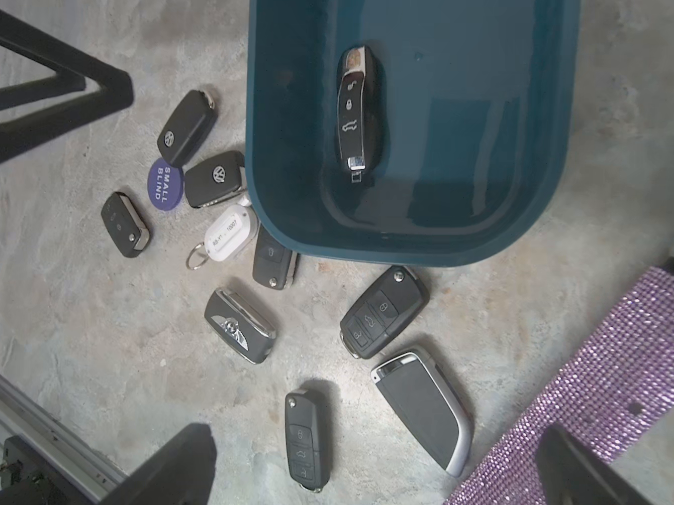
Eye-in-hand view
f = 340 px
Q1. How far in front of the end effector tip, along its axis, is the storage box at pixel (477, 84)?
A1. Roughly 16.8 cm

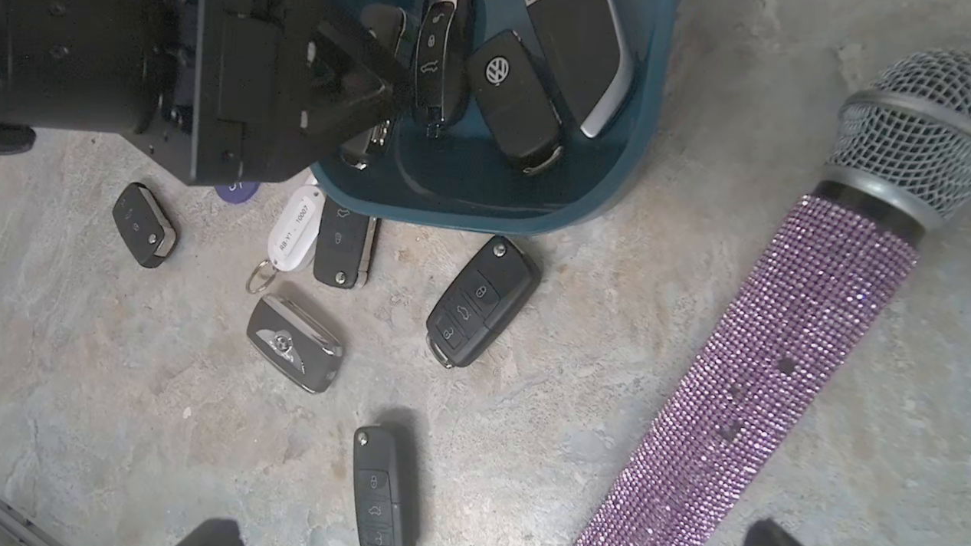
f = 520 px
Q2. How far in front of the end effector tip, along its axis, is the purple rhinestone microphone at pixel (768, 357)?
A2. Roughly 8.3 cm

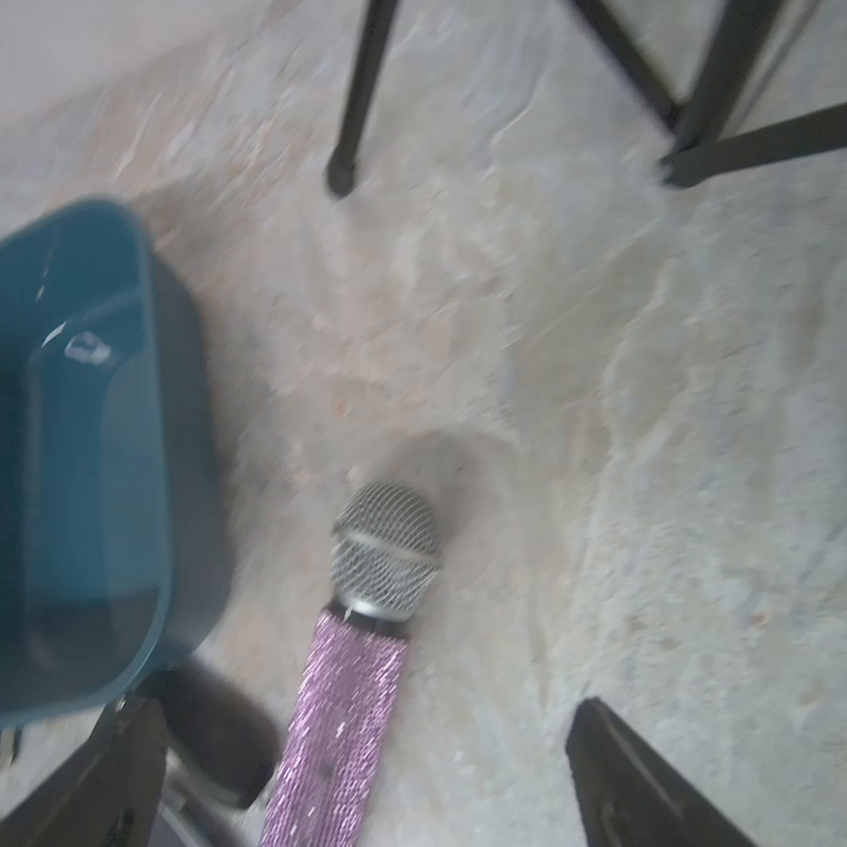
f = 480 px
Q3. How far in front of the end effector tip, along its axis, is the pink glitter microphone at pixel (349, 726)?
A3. Roughly 6.0 cm

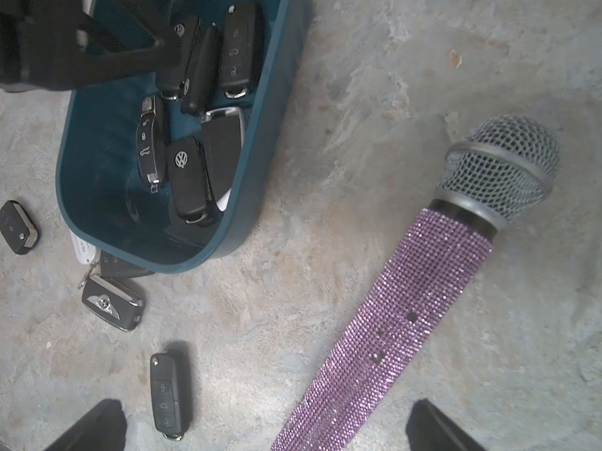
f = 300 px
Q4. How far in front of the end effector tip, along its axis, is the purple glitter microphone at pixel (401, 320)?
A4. Roughly 6.6 cm

